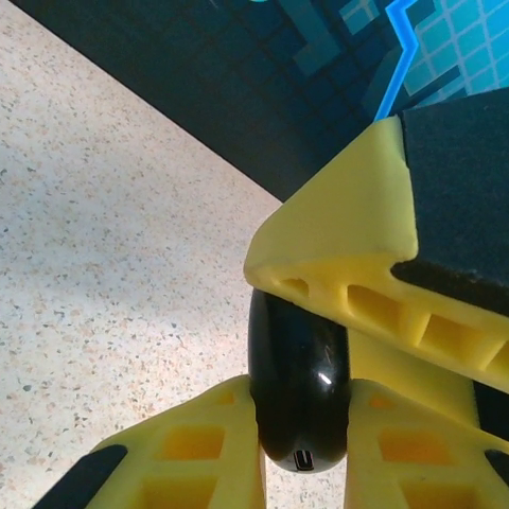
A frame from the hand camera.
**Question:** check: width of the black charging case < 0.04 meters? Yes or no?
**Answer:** yes

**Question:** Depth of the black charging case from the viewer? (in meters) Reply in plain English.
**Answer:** The camera is 0.074 meters from the black charging case.

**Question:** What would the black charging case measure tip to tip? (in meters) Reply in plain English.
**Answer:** I'd say 0.033 meters.

